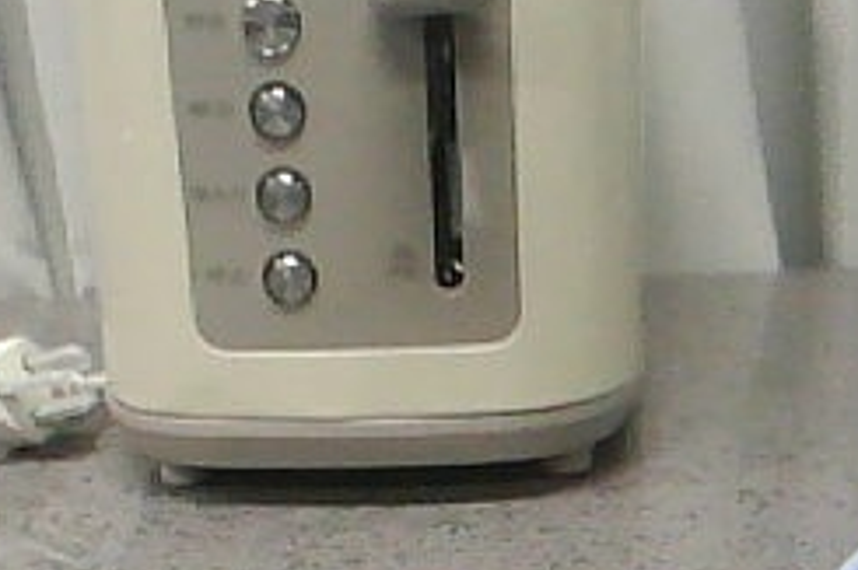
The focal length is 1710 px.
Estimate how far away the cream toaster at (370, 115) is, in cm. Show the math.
True size ~ 14.1 cm
Endpoints: (79, 123), (639, 109)
Size in the image = sqrt((639 - 79)**2 + (123 - 109)**2) = 560 px
Distance from the camera = focal length * true size / size in the image = 1710 * 14.1 / 560 = 43.1 cm
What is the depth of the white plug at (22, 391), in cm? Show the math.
True size ~ 3.0 cm
Endpoints: (22, 340), (22, 442)
Size in the image = 442 - 340 = 102 px
Distance from the camera = focal length * true size / size in the image = 1710 * 3.0 / 102 = 50.3 cm
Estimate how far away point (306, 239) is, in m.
0.426
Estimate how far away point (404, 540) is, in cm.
43.2
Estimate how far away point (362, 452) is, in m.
0.445
